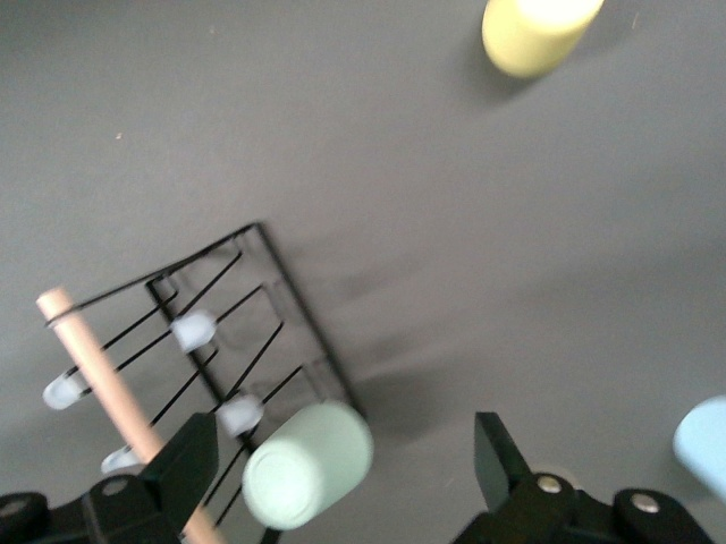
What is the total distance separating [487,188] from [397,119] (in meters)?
0.096

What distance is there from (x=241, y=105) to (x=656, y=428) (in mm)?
482

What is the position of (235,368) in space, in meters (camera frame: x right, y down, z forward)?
(-0.132, 0.096, 0.441)

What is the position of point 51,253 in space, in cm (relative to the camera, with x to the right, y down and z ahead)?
(-31.4, -2.1, 43.4)

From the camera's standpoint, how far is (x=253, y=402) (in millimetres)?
279

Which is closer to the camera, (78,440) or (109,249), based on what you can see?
(109,249)

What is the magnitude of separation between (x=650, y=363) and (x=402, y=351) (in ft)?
0.739

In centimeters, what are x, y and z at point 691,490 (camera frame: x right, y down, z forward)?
(31.3, 20.8, 41.9)

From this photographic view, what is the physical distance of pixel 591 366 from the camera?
1.318ft

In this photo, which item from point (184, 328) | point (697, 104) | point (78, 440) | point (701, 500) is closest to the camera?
point (184, 328)

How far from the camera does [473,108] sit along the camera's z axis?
36.0 cm

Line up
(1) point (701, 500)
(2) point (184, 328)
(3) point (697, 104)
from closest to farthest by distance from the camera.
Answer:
(2) point (184, 328)
(3) point (697, 104)
(1) point (701, 500)

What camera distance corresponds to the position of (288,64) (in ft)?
1.208

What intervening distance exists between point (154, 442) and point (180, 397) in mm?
214

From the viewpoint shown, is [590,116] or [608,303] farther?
[608,303]

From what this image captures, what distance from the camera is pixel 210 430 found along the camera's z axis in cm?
14.8

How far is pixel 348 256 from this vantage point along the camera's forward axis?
40.3 cm

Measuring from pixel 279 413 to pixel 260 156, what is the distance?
254 mm

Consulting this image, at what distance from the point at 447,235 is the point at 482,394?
0.522ft

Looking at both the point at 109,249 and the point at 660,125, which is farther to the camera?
the point at 109,249

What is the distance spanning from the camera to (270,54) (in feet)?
1.207

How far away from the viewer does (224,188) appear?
0.400 metres

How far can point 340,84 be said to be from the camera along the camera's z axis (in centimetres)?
36.7
